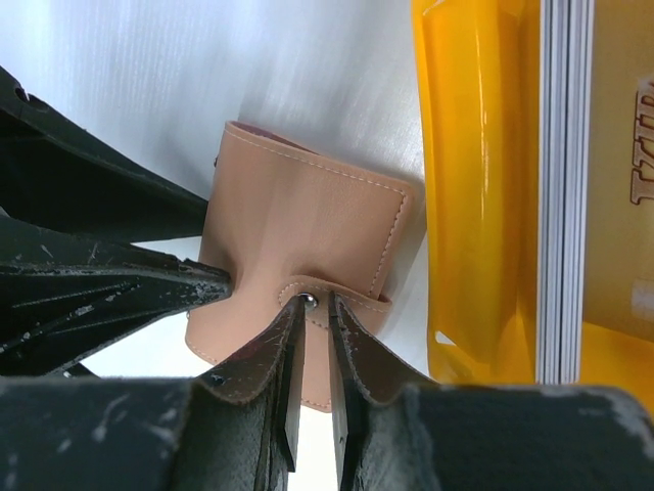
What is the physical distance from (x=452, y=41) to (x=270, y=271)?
102 millimetres

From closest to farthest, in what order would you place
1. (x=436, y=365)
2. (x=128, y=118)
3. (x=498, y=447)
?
1. (x=498, y=447)
2. (x=436, y=365)
3. (x=128, y=118)

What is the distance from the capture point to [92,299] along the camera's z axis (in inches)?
5.24

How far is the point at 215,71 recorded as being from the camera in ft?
0.545

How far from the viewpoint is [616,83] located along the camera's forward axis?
9.6cm

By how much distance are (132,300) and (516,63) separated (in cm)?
13.8

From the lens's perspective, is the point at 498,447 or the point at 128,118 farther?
the point at 128,118

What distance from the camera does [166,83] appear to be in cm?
17.8

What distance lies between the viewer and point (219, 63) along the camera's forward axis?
0.164 m

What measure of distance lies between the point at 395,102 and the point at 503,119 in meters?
0.056

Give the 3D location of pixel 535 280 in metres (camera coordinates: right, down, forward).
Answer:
(0.044, 0.007, 0.084)

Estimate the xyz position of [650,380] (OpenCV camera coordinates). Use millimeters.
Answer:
(84, 34, 102)

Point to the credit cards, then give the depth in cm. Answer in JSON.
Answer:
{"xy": [563, 183], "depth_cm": 7.7}

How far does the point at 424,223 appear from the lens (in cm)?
14.7

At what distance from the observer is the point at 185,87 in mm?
174

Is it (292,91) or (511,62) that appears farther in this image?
(292,91)

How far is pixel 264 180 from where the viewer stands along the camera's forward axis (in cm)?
15.2
